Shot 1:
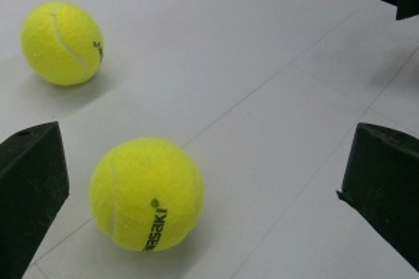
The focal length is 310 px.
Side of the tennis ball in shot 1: left.
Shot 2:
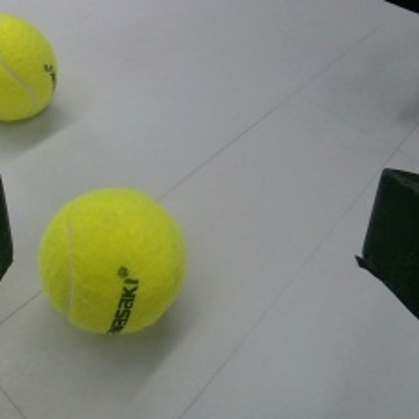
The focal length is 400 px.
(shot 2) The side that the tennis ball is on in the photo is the left.
